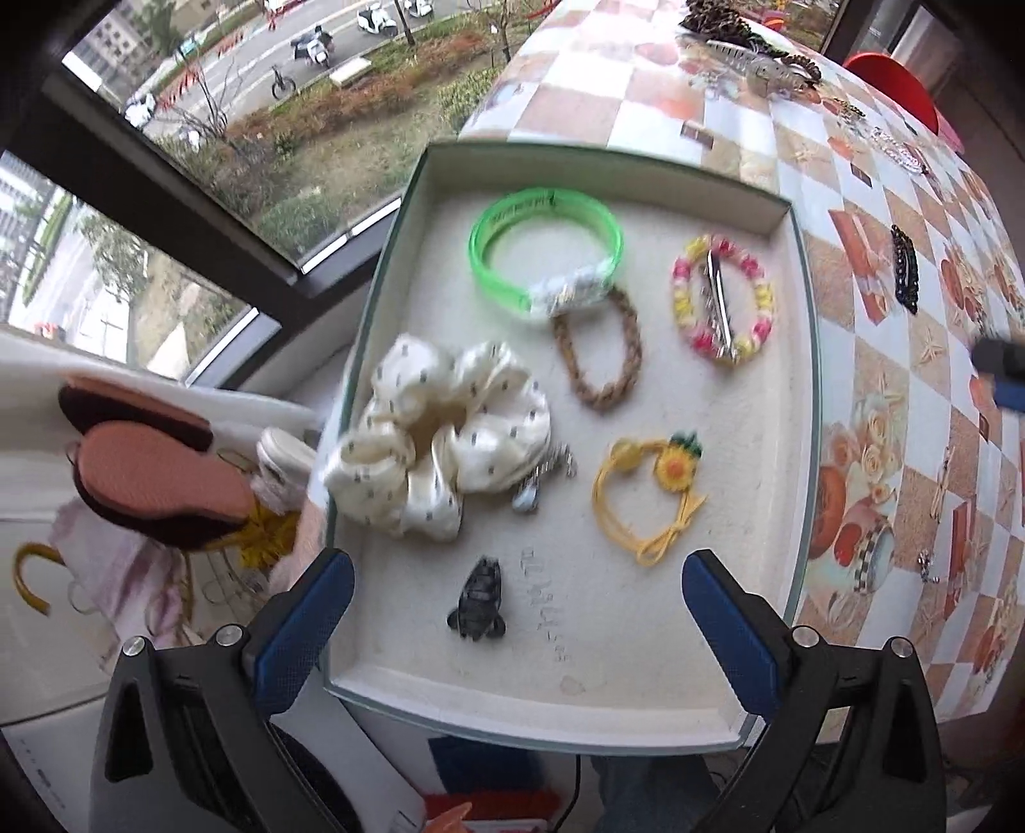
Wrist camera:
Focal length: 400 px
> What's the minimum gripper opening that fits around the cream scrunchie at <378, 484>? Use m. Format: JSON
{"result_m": 0.071}
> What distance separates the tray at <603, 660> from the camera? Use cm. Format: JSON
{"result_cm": 17.0}
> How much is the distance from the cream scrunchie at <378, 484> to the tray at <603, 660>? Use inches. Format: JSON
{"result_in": 5.3}
